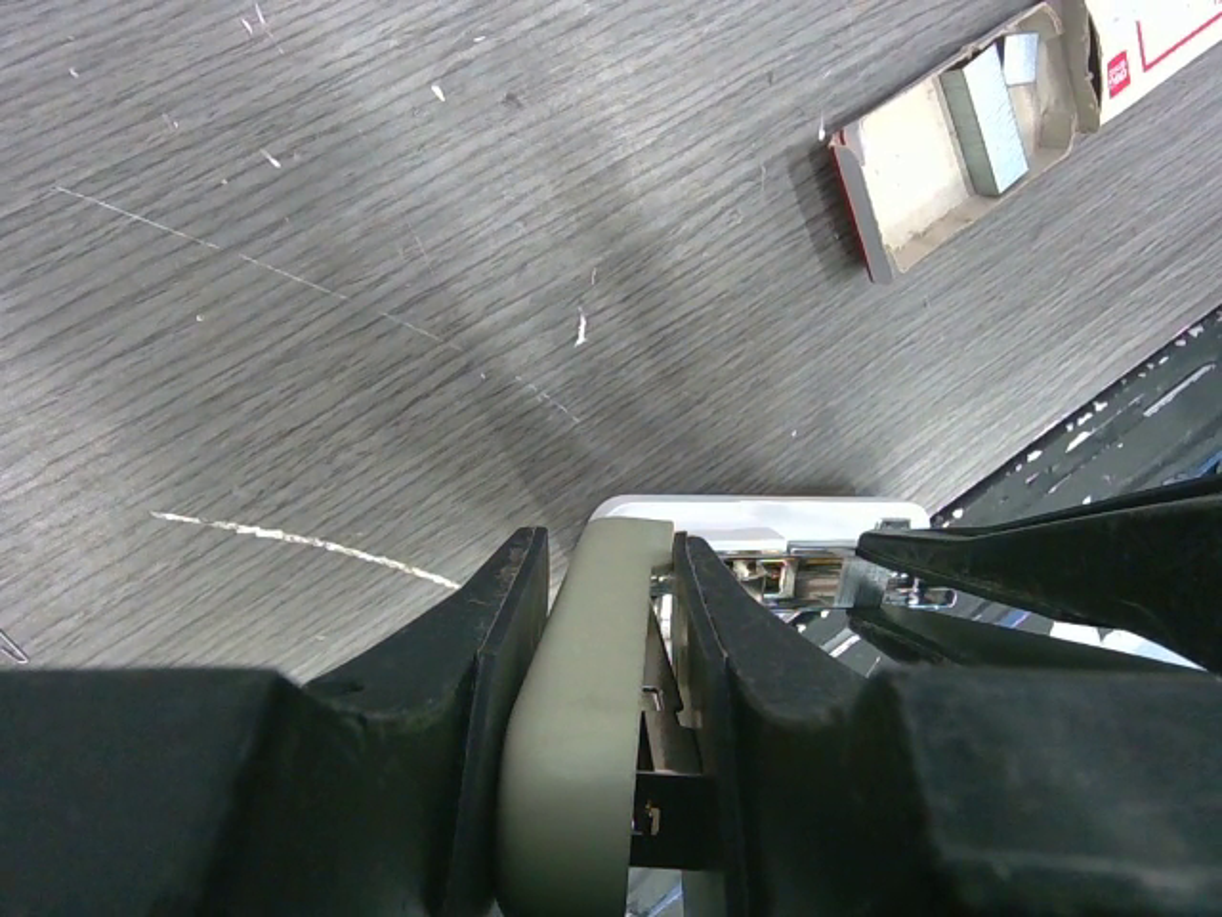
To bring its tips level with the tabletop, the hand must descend 4cm.
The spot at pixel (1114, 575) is 10cm above the tabletop.
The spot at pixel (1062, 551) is 9cm above the tabletop.
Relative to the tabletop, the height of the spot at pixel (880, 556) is 5cm.
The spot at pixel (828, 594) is 4cm above the tabletop.
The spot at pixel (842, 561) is 4cm above the tabletop.
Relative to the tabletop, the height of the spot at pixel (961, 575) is 7cm.
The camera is 16cm above the tabletop.
